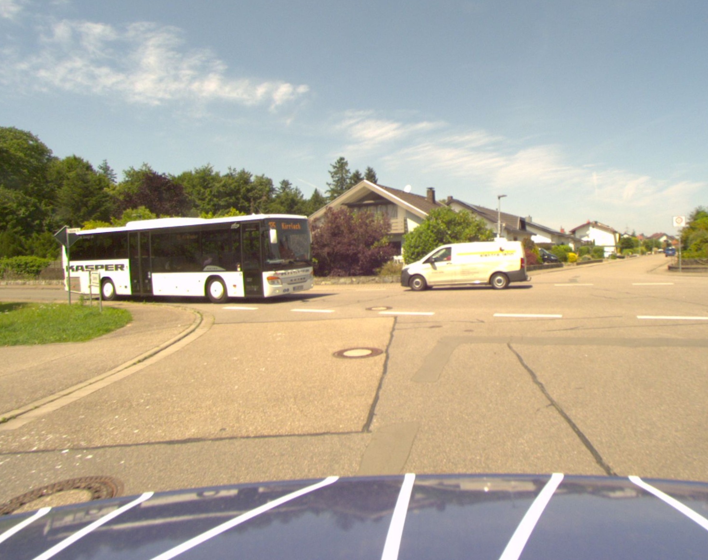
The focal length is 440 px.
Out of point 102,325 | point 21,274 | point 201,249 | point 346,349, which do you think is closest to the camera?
point 346,349

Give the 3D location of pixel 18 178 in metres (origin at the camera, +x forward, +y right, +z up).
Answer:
(77.25, -52.58, 16.50)

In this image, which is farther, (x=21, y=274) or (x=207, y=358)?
(x=21, y=274)

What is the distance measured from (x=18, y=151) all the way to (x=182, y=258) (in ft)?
240

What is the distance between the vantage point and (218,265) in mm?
16817

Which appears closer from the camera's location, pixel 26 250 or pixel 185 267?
pixel 185 267

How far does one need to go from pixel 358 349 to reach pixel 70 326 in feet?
28.7

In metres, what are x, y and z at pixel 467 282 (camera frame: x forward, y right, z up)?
(16.44, 4.49, -0.10)

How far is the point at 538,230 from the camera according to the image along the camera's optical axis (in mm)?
67225

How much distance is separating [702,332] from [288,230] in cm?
1245

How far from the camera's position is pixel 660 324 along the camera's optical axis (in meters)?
8.23

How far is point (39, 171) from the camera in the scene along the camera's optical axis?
287ft

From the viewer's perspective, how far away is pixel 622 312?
32.3 feet

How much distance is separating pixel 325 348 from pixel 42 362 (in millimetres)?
5220

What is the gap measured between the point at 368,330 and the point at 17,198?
58441 mm

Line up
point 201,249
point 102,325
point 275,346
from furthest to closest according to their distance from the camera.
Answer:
point 201,249
point 102,325
point 275,346

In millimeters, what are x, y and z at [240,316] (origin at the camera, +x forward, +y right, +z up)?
(13469, -3178, -1013)

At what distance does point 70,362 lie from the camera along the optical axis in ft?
28.2

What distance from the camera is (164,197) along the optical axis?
56.2m

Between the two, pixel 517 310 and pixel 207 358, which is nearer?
pixel 207 358

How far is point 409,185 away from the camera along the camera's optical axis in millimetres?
41043

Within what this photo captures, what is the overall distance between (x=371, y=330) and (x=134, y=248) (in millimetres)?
14386

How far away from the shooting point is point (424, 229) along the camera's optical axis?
31171mm
